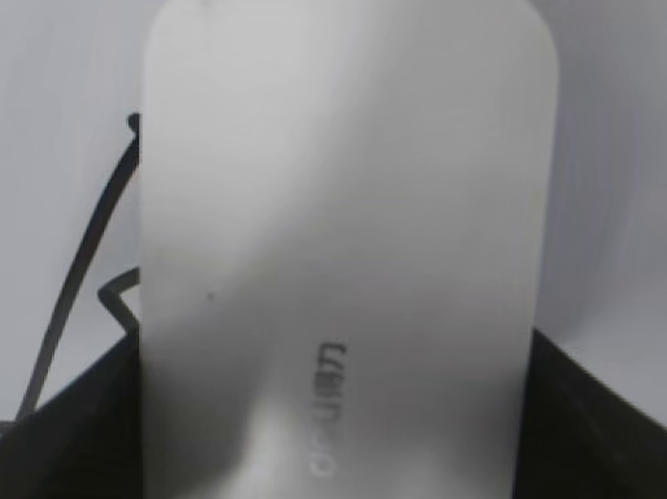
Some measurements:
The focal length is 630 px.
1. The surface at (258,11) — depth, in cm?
8.8 cm
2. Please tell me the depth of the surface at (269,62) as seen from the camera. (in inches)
3.5 in
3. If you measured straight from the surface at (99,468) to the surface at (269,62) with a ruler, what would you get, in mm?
59 mm
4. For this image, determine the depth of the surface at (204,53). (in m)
0.089 m
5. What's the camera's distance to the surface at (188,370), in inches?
3.9 in
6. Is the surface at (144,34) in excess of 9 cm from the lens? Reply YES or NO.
YES
